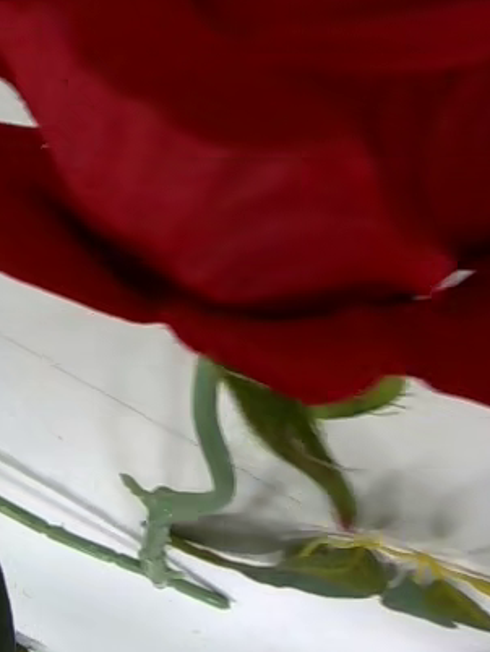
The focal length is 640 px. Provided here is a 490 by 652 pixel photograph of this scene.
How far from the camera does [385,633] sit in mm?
286

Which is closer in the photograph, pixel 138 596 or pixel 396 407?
pixel 396 407

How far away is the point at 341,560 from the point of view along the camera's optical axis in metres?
0.233

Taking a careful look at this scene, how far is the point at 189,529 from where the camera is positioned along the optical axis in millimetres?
260

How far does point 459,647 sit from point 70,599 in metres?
0.237

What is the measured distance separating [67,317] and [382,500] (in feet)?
0.368

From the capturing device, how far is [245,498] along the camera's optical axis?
23.3 cm

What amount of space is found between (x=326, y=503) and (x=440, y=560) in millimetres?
44

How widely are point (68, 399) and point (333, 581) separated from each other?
0.385 ft

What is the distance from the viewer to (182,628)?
0.375 m

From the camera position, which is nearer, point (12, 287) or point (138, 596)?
point (12, 287)

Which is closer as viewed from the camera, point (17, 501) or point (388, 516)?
point (388, 516)

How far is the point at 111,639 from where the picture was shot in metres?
0.444

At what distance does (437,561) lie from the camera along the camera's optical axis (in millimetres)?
221

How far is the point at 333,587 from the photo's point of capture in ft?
0.809

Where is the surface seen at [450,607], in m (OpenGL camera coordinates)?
(0.072, -0.098, -0.230)

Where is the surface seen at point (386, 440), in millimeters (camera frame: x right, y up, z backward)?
(40, -32, -181)
